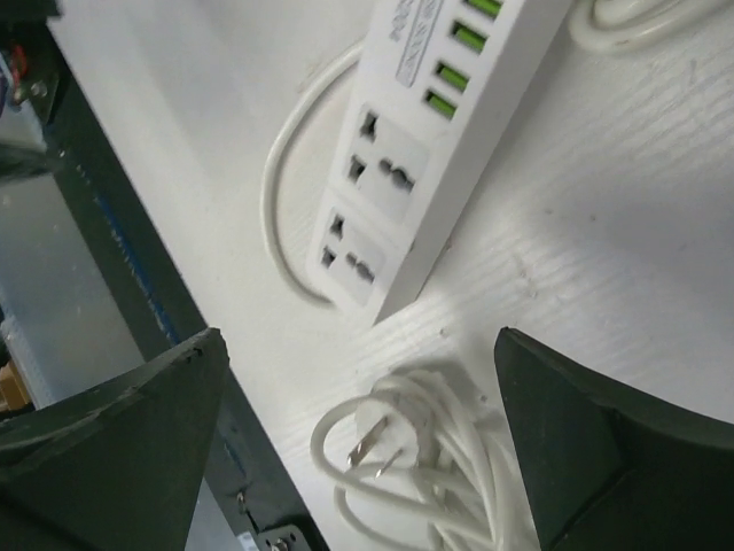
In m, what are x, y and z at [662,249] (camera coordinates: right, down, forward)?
(0.103, -0.009, 0.172)

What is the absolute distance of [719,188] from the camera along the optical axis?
0.157 meters

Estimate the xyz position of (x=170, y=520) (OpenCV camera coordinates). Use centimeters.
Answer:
(-4.2, 5.3, 10.5)

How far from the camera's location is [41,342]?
2.116ft

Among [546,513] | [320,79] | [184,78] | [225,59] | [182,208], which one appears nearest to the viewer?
[546,513]

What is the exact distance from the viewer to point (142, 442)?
9.3cm

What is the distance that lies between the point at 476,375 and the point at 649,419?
156 mm

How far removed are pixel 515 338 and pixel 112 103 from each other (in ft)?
1.213

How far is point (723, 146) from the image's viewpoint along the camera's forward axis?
0.154m

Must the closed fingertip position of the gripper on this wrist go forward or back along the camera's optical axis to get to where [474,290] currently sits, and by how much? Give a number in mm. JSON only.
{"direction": "forward", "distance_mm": 73}

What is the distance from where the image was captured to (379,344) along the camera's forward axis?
0.873 feet

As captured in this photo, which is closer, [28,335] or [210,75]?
[210,75]

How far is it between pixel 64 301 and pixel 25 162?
417mm

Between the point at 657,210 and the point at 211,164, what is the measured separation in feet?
0.836

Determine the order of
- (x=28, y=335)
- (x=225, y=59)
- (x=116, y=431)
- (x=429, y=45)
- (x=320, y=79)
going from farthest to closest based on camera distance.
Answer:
(x=28, y=335), (x=225, y=59), (x=320, y=79), (x=429, y=45), (x=116, y=431)

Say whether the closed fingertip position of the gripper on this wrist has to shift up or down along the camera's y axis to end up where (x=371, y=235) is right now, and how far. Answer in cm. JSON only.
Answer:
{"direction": "up", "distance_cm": 3.5}

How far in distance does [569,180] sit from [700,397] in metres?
0.091

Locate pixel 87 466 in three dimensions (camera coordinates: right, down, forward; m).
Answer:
(-0.043, 0.029, 0.075)

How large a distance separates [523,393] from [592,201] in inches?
3.62

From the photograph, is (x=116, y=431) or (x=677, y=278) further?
(x=677, y=278)

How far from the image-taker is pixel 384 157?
0.182 metres

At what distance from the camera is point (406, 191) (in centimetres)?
18.1

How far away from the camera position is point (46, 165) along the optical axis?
20.2 cm

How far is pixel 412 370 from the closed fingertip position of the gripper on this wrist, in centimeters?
11.4

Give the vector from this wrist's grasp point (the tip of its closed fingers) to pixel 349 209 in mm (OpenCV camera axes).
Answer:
(-6, -46, 56)

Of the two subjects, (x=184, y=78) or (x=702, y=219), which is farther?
(x=184, y=78)

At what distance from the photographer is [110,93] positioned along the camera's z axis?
377 mm
